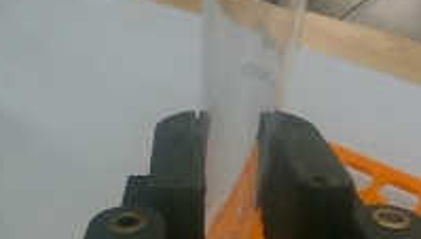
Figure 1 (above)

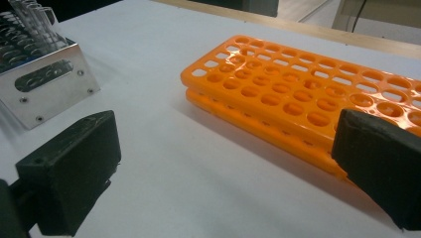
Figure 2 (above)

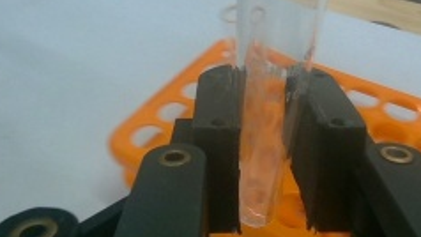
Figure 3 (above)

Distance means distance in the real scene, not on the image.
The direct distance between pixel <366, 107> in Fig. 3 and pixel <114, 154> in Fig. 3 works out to 6 inches.
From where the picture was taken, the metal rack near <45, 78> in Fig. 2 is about 10 inches away.
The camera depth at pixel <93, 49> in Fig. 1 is 17 inches.
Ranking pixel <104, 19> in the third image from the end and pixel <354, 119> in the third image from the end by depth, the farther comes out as pixel <104, 19> in the third image from the end.
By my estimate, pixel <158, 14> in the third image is 16 inches from the camera.
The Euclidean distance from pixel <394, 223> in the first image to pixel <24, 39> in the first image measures 17 inches.
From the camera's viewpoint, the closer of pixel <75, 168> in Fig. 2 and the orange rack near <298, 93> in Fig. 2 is pixel <75, 168> in Fig. 2.
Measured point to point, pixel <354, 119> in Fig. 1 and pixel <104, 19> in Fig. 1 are 10 inches apart.
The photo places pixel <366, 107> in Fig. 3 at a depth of 9 inches.
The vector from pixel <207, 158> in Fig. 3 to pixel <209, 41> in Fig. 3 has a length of 12 inches.
